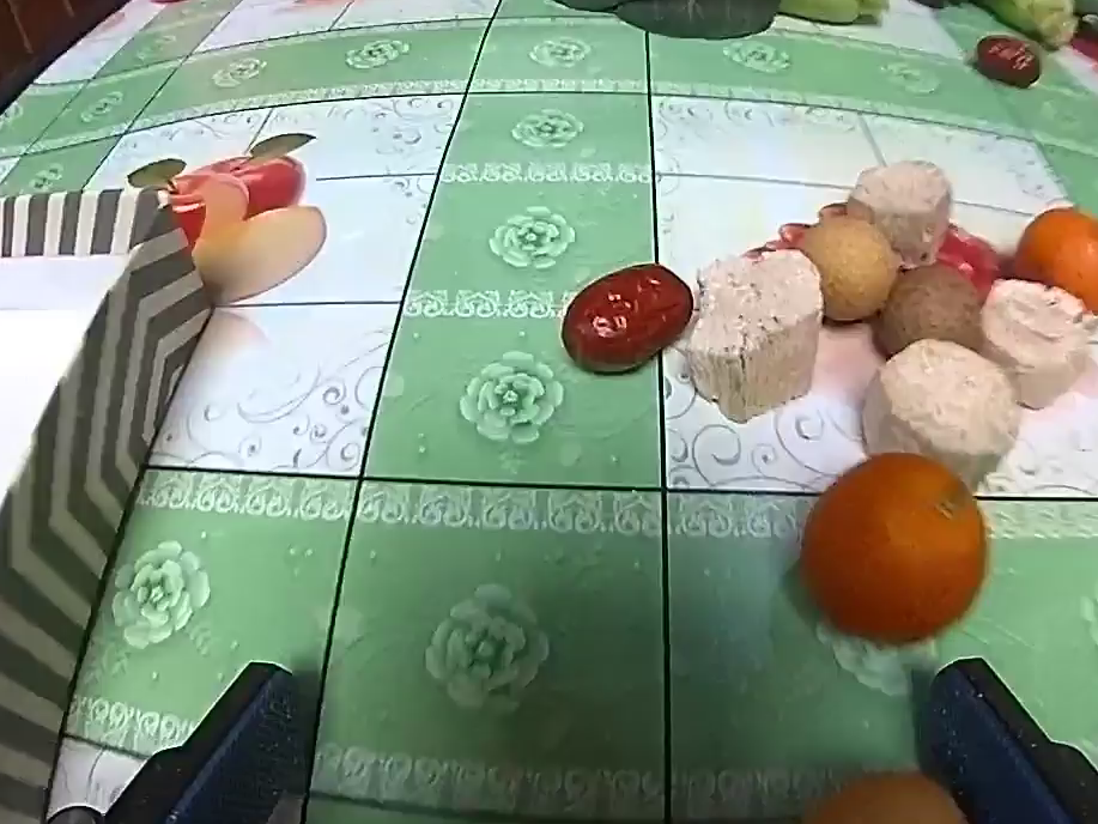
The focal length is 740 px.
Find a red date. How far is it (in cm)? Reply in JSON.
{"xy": [625, 315], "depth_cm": 14.2}
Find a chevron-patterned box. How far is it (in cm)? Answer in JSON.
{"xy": [102, 435], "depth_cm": 11.8}
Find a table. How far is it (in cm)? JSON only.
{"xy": [533, 147], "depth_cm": 19.5}
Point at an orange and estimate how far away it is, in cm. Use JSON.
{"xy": [895, 545], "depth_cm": 10.2}
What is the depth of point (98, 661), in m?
0.112
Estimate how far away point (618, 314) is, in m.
0.142
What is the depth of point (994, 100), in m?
0.231
